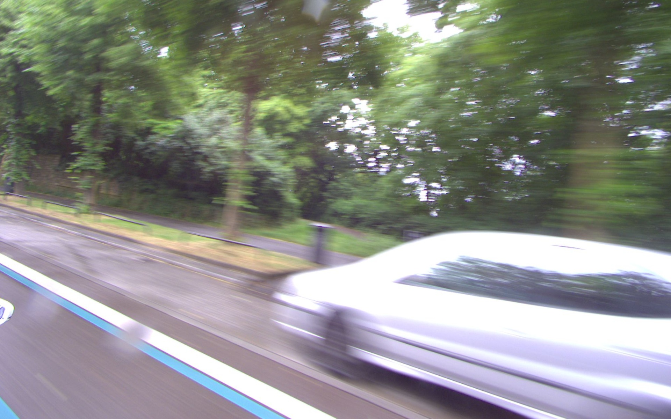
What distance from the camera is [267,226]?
54.5 feet

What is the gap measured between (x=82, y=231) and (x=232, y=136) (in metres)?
10.0

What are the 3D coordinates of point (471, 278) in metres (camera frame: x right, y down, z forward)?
(1.64, 0.70, 4.19)

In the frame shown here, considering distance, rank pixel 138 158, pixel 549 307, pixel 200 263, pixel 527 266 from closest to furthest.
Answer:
pixel 527 266, pixel 549 307, pixel 200 263, pixel 138 158

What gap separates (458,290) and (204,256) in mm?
6258

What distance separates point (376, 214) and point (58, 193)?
2405 cm

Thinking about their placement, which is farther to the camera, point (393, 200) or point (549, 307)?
point (393, 200)

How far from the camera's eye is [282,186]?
16647mm

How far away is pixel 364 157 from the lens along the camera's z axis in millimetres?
26682

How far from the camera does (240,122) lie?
9257mm

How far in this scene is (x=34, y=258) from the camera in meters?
6.73

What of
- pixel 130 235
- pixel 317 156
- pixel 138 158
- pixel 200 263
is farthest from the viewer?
pixel 317 156

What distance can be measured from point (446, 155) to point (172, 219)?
1419 centimetres

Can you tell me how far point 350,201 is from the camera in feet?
71.4

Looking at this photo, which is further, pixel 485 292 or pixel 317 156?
pixel 317 156

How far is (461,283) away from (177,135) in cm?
1747

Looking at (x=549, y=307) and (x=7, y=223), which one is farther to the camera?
(x=7, y=223)

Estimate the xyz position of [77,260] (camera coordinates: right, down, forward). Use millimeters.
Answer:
(-5321, 821, 7057)

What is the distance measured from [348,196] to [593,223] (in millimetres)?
18665

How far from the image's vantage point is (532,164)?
1246 cm

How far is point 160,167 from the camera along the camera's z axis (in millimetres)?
21675

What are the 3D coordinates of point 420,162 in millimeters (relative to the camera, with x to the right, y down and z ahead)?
(3970, -2612, 16471)

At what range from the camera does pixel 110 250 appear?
28.9 ft
